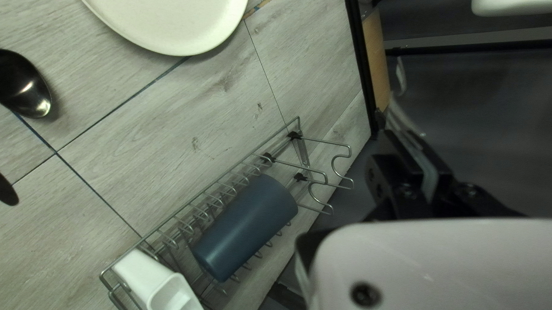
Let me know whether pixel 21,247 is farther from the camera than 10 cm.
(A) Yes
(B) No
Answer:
A
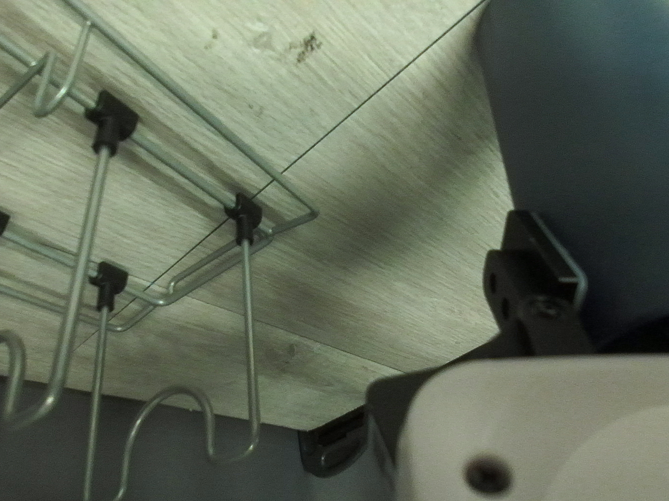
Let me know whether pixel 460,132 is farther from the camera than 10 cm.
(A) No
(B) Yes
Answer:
B
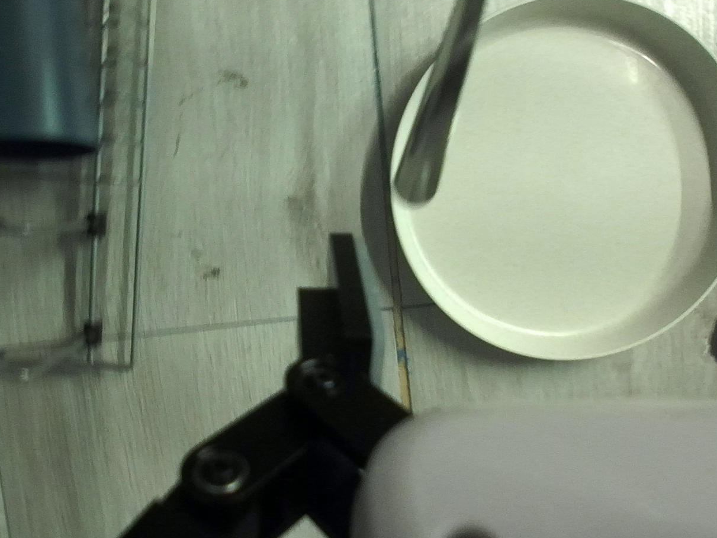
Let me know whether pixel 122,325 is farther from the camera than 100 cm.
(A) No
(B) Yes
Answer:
A
